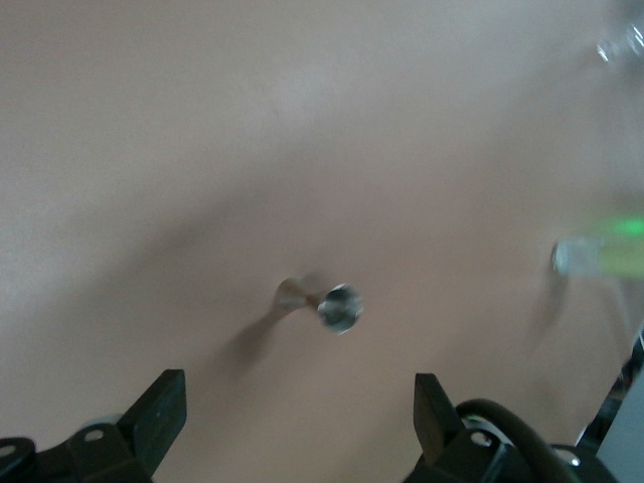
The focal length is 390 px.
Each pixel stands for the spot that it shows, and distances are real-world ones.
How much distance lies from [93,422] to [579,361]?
0.935 meters

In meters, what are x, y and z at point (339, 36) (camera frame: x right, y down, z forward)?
(0.020, -0.283, 0.524)

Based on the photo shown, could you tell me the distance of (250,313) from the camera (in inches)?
18.37

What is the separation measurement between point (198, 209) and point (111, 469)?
371 mm

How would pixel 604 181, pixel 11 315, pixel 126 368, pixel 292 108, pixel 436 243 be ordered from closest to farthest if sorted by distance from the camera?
pixel 11 315 → pixel 126 368 → pixel 292 108 → pixel 436 243 → pixel 604 181

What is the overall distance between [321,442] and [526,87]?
0.727 metres

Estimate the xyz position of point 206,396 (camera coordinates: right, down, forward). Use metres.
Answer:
(-0.135, 0.172, 0.442)

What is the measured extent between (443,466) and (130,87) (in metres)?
0.437

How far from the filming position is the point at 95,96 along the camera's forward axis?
380 millimetres

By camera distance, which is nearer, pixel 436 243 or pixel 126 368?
pixel 126 368

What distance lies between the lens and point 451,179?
64.2cm

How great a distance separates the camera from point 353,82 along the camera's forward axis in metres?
0.537

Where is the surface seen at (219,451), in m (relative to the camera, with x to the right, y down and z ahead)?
(-0.122, 0.239, 0.451)

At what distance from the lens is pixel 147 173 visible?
0.406 meters

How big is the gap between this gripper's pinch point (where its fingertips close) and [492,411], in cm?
8.2

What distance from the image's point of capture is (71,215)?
14.65 inches

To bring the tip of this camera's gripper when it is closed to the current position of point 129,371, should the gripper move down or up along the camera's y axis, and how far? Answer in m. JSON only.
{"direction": "down", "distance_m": 0.068}

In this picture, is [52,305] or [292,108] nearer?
[52,305]

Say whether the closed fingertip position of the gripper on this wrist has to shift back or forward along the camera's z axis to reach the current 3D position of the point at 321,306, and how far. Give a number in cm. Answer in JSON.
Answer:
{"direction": "forward", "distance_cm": 22.6}

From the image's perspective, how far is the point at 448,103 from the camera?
634mm

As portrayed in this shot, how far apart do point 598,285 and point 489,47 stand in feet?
1.976

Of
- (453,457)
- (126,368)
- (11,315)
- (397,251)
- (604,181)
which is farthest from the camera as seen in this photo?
(604,181)

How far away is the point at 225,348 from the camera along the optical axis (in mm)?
453

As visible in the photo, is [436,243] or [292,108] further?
[436,243]

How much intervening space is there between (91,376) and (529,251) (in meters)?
0.747

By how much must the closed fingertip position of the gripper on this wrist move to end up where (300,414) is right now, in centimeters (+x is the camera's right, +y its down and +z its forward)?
(-2.2, 15.6, 34.0)

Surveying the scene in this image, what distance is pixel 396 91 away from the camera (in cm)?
57.8
